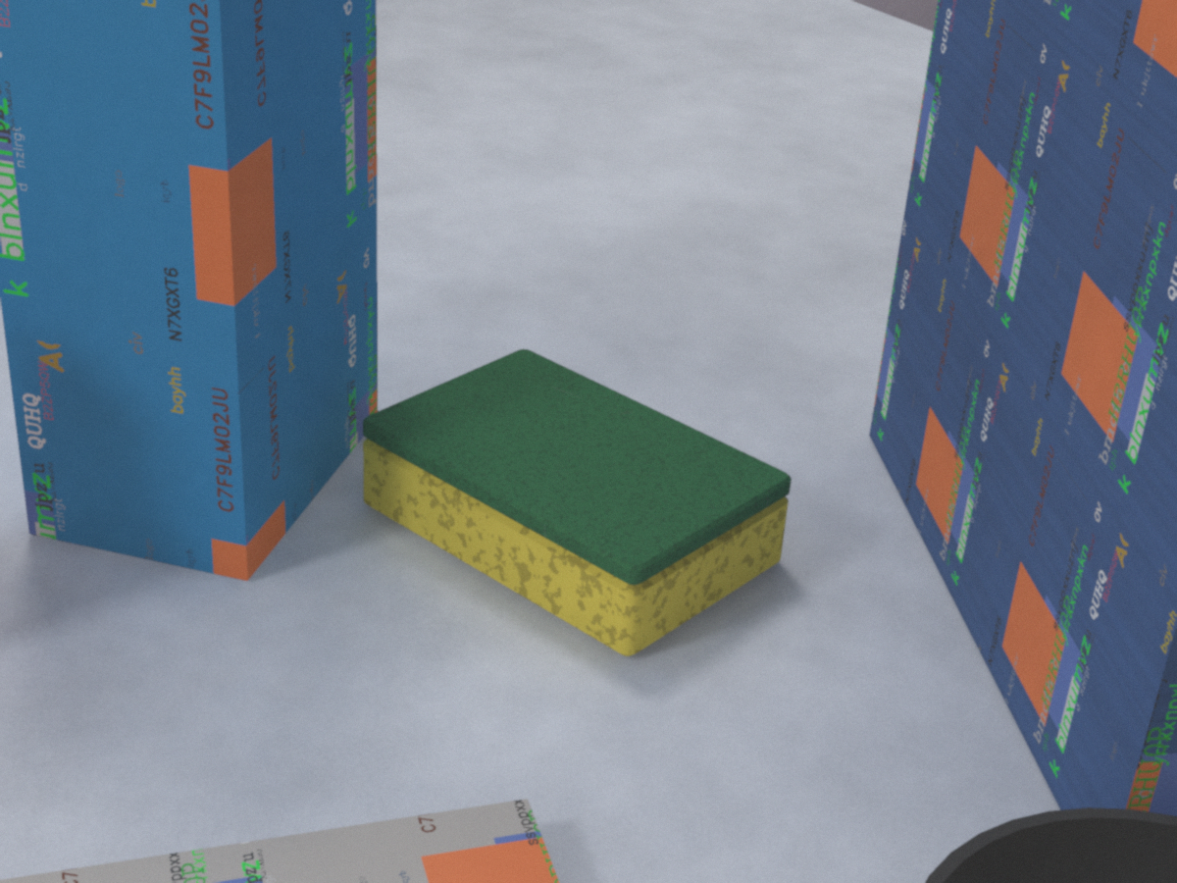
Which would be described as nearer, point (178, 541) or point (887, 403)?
point (178, 541)

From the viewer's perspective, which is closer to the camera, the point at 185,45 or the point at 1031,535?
the point at 185,45

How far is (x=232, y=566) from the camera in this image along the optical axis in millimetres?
466

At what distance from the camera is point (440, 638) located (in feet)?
1.481

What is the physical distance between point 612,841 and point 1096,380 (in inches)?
5.80

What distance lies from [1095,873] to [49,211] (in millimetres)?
285

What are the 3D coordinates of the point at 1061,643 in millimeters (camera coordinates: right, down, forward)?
(109, 47, 405)

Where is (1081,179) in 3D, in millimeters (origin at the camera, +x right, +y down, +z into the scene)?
(110, -58, 391)

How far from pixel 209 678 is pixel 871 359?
27.0 cm

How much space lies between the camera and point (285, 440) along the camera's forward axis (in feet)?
1.558

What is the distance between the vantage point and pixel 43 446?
1.523ft

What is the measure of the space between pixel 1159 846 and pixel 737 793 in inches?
3.76

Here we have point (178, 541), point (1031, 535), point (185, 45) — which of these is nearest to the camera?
point (185, 45)

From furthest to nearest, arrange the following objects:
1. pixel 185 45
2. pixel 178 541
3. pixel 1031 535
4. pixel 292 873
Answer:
pixel 178 541 > pixel 1031 535 > pixel 185 45 > pixel 292 873

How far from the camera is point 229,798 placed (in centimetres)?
39.5

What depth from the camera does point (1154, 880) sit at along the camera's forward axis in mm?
359

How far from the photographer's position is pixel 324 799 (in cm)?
39.7

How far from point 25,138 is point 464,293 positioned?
9.01 inches

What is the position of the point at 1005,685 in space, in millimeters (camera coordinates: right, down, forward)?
(105, 61, 440)

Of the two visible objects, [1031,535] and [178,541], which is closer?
[1031,535]

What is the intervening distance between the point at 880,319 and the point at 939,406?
0.147 m

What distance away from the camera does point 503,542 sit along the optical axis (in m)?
0.464

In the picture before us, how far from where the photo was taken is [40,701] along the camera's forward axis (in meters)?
0.421
